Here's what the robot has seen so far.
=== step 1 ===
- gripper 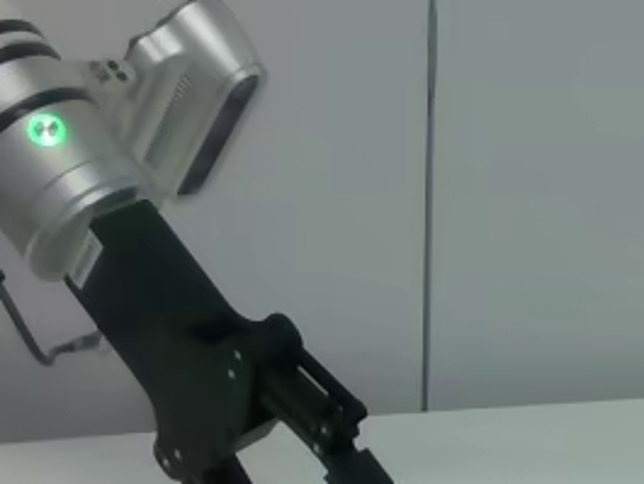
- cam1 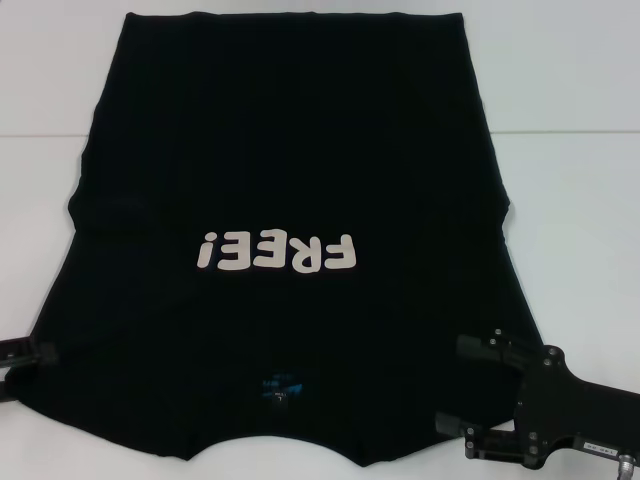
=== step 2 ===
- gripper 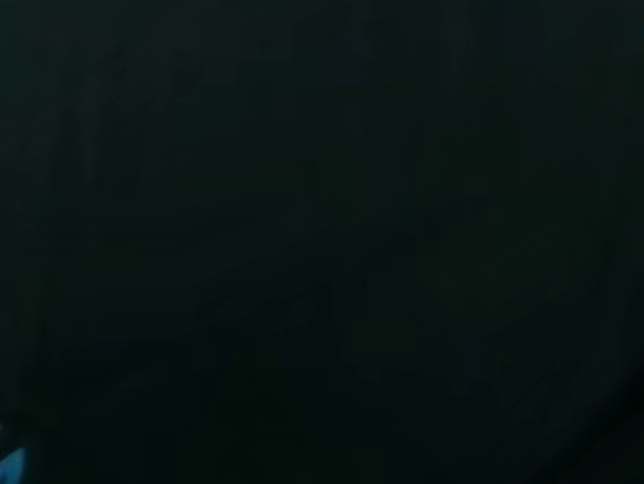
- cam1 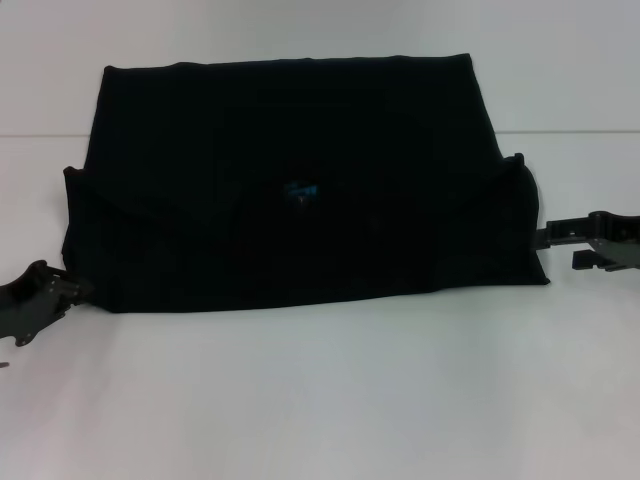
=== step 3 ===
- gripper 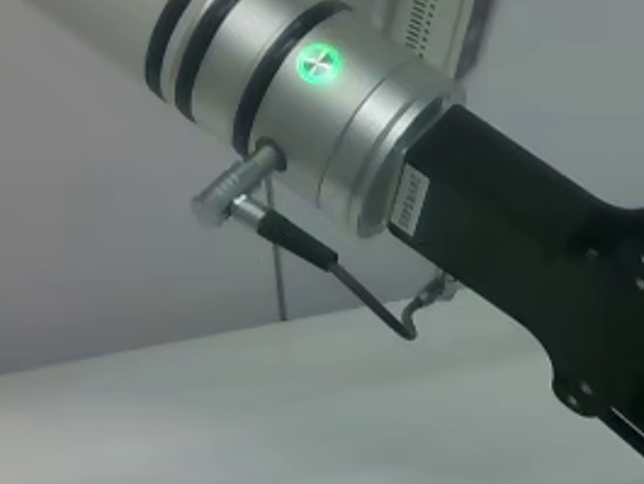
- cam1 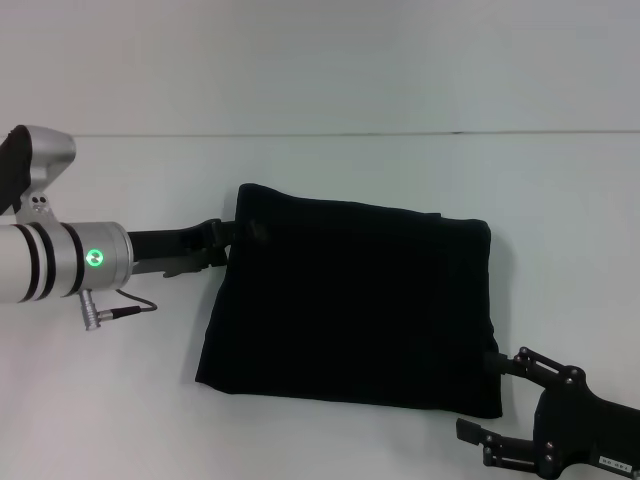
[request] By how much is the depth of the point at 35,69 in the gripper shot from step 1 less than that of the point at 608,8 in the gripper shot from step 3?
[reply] 14.4 in
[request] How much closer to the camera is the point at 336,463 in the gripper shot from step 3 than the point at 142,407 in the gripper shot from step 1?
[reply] 10.8 in
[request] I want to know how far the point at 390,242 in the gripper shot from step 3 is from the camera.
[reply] 36.8 in
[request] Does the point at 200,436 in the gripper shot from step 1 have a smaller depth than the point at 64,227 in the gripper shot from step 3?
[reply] Yep
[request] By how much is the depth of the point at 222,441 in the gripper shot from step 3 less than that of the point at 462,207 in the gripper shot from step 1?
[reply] 9.9 in
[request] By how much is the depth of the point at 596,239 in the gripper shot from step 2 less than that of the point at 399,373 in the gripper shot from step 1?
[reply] 23.3 in
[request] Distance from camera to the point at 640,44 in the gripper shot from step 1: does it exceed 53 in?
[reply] Nope
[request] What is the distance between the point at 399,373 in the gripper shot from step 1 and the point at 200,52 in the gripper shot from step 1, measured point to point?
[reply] 14.2 in
